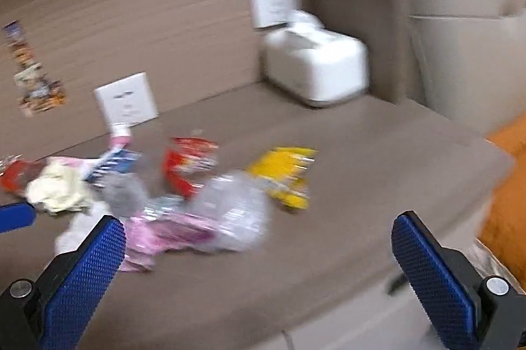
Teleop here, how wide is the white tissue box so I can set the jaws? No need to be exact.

about 12 cm

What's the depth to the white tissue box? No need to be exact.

about 46 cm

